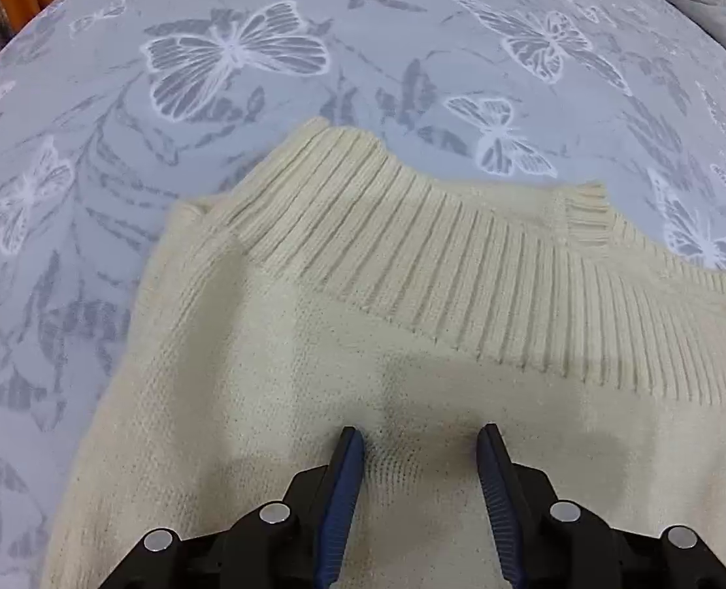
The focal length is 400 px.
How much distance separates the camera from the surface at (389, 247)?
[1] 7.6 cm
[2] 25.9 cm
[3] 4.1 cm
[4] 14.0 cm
4
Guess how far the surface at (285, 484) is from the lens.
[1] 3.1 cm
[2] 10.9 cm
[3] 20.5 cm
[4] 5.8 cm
2
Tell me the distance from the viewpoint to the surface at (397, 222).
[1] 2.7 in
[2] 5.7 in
2
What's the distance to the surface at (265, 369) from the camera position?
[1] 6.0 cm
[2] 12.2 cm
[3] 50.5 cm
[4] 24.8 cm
2
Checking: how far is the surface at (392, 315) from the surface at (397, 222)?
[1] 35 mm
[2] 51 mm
1
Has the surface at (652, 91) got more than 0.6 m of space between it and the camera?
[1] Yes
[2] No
2
